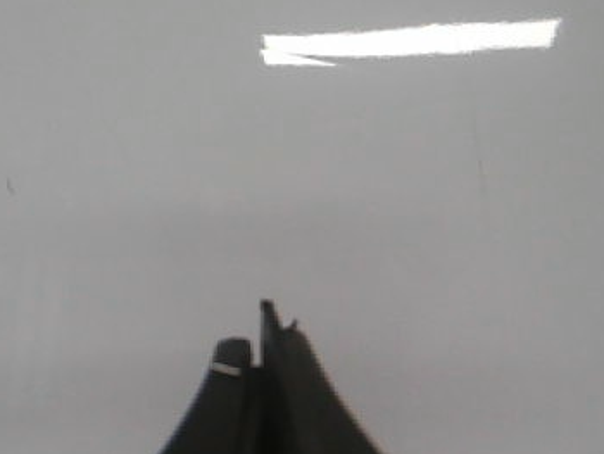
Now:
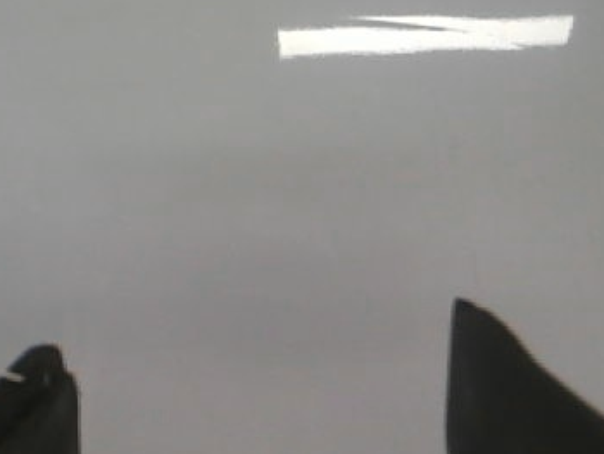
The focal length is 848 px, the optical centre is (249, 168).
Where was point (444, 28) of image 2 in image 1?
out of view
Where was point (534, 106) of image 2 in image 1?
out of view
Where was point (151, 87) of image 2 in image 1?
out of view
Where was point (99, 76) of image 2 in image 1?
out of view
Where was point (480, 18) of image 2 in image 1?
out of view
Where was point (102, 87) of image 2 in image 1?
out of view
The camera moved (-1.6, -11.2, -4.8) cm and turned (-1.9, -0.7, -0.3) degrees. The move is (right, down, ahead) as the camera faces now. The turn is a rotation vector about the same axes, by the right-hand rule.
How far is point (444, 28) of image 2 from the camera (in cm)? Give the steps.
In image 1: out of view, so can't triangulate
Depth by eye ≈ 38.2 cm
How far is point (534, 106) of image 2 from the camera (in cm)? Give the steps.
In image 1: out of view, so can't triangulate
Depth by eye ≈ 38.1 cm
